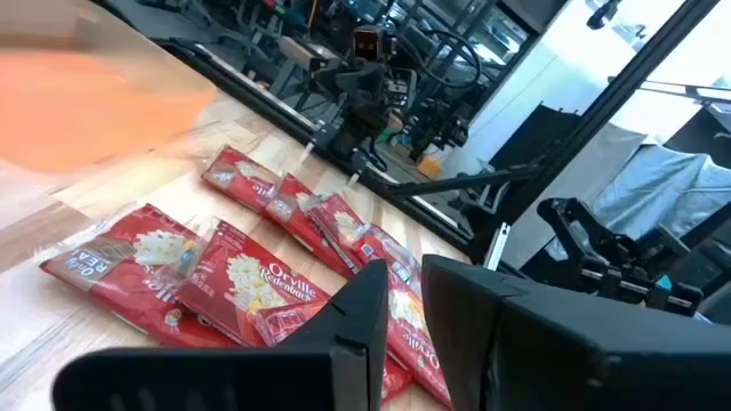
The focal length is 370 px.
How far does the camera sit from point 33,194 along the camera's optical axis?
10.77 inches

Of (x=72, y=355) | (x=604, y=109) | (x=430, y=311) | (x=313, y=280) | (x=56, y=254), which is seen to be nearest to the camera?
(x=430, y=311)

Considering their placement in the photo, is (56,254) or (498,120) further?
(498,120)

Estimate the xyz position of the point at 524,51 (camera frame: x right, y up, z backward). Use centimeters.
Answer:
(129.5, 130.7, -304.1)

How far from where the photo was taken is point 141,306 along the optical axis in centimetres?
24.0

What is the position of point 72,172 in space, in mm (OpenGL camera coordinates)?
(-252, 31, -312)

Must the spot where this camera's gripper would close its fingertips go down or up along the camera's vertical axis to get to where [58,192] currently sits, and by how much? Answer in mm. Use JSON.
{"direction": "up", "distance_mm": 33}

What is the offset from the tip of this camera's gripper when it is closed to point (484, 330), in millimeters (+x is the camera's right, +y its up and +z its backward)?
(11, -3, 43)

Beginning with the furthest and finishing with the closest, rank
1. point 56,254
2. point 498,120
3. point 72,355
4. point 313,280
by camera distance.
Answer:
1. point 498,120
2. point 313,280
3. point 56,254
4. point 72,355

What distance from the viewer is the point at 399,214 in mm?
759

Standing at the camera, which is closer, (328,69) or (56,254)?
(56,254)

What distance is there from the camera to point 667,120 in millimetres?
2216

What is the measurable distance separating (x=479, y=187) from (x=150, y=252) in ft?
2.007

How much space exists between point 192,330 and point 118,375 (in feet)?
0.804

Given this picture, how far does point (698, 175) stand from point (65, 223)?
242.7 cm

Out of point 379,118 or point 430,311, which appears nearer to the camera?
point 430,311

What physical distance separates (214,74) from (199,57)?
2.03 inches

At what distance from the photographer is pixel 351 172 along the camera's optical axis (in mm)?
739

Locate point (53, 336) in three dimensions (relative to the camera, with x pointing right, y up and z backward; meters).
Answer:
(-0.182, -0.073, -0.211)

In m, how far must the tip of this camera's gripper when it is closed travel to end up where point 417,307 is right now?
0.313

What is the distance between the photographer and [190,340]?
9.68 inches

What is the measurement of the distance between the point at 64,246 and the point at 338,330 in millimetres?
286

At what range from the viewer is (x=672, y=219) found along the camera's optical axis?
185.4 centimetres

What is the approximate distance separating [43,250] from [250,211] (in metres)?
0.204

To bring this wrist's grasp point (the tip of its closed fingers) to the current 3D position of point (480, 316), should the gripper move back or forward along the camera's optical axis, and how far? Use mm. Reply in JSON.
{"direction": "back", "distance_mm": 40}

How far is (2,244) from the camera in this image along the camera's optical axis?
0.233 metres

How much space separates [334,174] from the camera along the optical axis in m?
0.702
